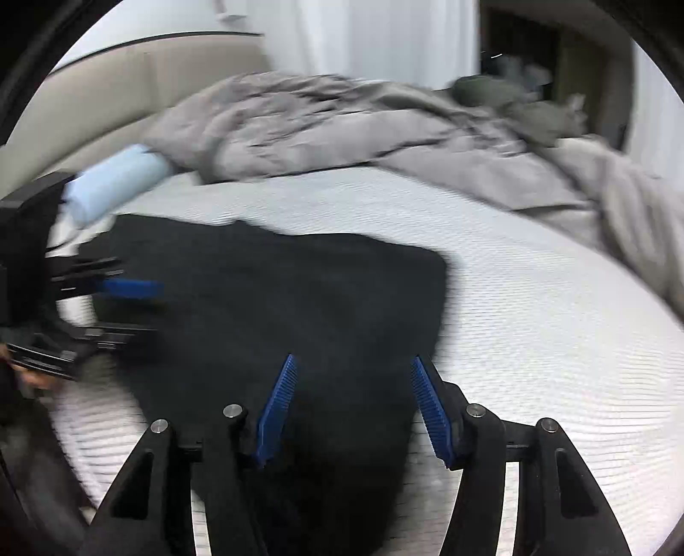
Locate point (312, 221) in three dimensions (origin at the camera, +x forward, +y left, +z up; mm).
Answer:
(329, 49, 93)

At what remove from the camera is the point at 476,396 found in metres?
0.15

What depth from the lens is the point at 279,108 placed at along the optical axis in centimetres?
53.8

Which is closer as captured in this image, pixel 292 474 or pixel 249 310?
pixel 292 474

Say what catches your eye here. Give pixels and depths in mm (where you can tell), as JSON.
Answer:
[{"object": "beige headboard", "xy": [128, 73]}, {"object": "crumpled grey duvet", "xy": [364, 128], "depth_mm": 456}, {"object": "light blue rolled bolster", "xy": [116, 186]}]

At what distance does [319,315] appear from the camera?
20.2 cm

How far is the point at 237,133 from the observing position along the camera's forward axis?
0.49 m

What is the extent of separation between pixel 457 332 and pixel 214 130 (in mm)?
689

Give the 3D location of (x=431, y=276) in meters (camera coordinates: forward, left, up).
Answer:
(0.234, -0.075, 0.015)

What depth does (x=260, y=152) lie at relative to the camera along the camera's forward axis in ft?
1.54

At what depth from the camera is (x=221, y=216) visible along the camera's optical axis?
355 mm

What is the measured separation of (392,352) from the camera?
17.6 cm

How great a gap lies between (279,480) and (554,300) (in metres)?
0.29

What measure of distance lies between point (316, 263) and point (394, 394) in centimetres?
14.4

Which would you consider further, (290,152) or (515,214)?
(290,152)

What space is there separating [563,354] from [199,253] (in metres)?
0.38

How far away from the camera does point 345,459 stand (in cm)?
12.4

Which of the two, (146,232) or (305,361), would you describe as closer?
(305,361)
